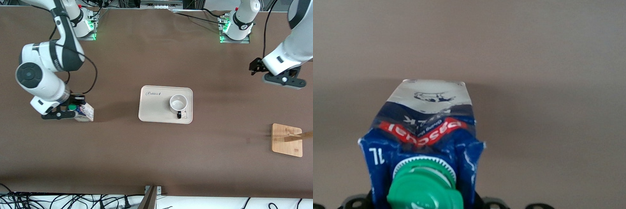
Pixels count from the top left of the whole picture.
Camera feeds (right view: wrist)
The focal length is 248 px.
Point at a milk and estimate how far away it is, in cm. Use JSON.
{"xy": [425, 152], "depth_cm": 13.8}
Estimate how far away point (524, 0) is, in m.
0.366
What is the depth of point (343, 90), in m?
0.377
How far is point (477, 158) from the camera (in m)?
0.137
